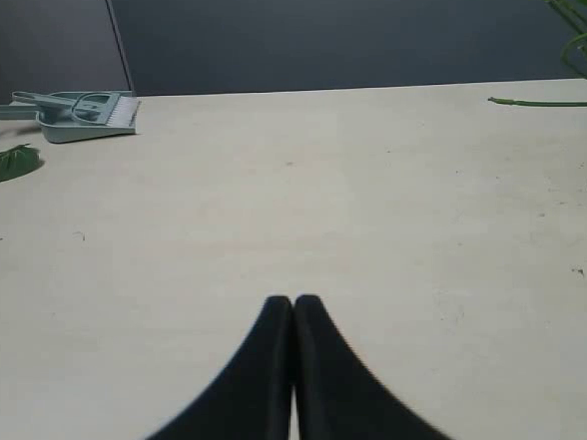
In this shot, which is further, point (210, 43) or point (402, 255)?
point (210, 43)

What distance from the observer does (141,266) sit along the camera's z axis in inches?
15.53

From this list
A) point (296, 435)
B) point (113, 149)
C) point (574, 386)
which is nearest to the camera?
point (296, 435)

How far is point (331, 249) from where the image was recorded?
40.1 cm

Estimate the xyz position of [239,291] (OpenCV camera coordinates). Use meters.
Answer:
(-0.041, 0.053, 0.368)

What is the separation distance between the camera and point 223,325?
0.342 m

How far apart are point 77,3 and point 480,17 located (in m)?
0.730

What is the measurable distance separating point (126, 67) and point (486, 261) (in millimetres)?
827

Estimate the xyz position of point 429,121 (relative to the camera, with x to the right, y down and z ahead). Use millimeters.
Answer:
(161, -117, 581)

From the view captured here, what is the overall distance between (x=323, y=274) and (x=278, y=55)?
2.182 feet

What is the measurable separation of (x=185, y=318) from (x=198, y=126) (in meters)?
0.314

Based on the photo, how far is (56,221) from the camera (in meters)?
0.450

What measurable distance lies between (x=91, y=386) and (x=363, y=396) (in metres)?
0.280

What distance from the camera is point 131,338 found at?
33.7cm

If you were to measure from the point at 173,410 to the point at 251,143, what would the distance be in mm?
332

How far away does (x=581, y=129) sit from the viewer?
1.793ft

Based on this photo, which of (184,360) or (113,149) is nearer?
(184,360)

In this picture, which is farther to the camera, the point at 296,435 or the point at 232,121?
the point at 232,121

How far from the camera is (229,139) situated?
56.6 centimetres

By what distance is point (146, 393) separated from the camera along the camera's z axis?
0.303 m

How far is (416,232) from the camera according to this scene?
0.414 meters

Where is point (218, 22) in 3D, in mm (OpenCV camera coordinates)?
(-141, -371, 911)

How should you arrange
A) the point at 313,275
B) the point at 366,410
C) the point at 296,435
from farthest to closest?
1. the point at 313,275
2. the point at 296,435
3. the point at 366,410
